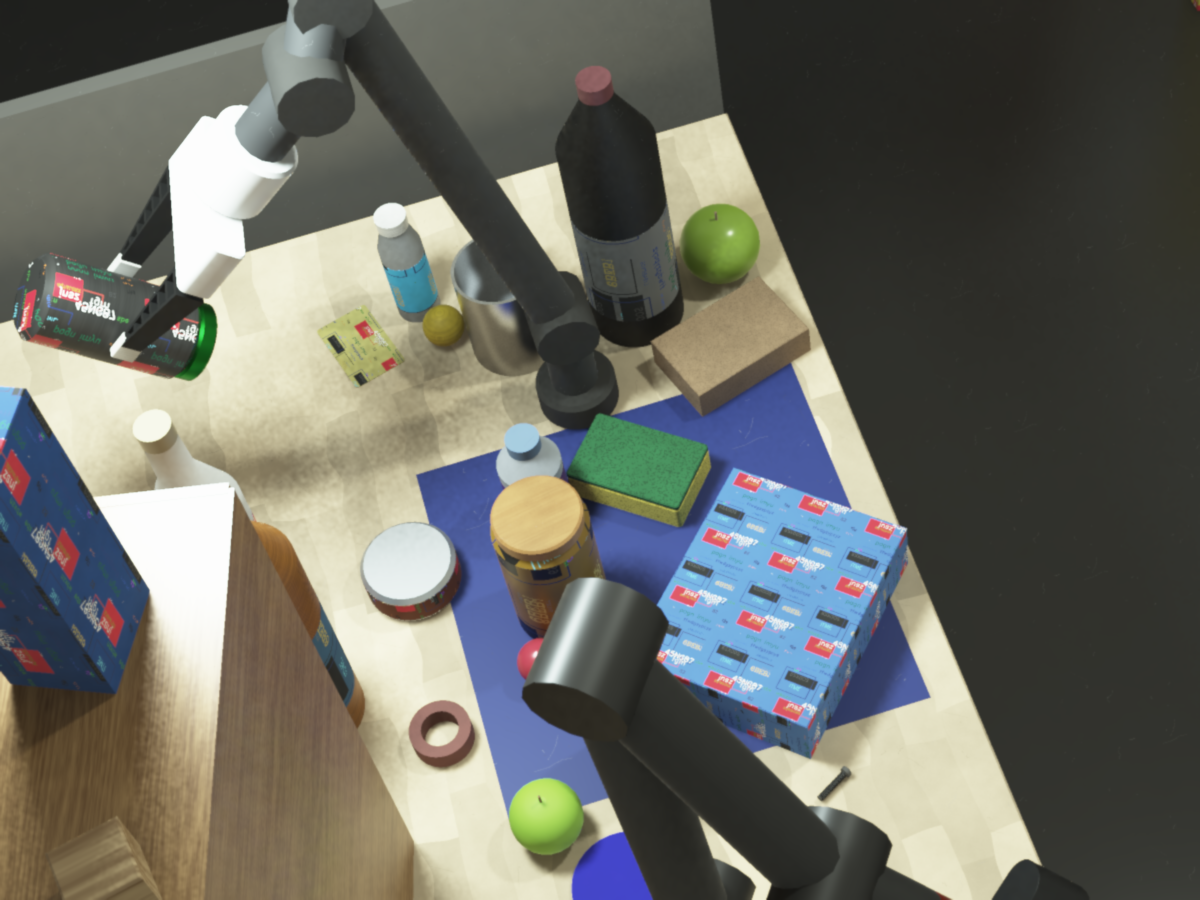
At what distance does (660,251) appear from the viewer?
185.7 centimetres

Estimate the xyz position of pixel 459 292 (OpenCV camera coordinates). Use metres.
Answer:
(-0.127, -0.142, 1.872)

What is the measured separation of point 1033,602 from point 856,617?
42.37 inches

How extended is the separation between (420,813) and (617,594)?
61.6 centimetres

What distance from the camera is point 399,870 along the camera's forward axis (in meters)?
1.624

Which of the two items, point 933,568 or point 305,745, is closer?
point 305,745

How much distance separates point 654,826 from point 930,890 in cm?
17.6

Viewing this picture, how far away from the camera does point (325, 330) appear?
200.9 cm

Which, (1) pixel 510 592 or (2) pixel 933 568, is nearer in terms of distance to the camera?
(1) pixel 510 592

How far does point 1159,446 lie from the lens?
280.9 cm

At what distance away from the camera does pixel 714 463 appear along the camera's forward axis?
186.1 cm

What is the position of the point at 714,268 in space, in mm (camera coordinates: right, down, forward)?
(106, -169, 1932)

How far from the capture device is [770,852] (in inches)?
48.13

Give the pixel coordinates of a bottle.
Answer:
[405, 263]

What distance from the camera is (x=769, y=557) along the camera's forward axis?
5.679ft

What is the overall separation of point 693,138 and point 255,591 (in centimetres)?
94.6

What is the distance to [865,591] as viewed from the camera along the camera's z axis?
1700 mm

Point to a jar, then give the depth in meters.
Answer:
[542, 546], 1.654 meters

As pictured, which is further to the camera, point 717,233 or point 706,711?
point 717,233
